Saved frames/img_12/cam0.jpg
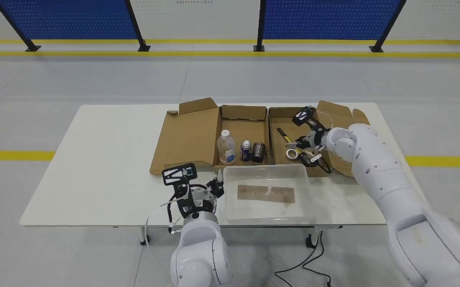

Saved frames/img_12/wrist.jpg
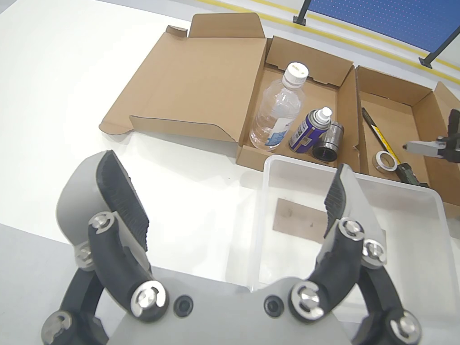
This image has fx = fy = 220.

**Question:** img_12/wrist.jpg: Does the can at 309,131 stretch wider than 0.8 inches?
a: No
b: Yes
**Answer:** b

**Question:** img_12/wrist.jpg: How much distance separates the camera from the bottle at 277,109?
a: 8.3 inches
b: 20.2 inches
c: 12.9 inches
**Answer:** c

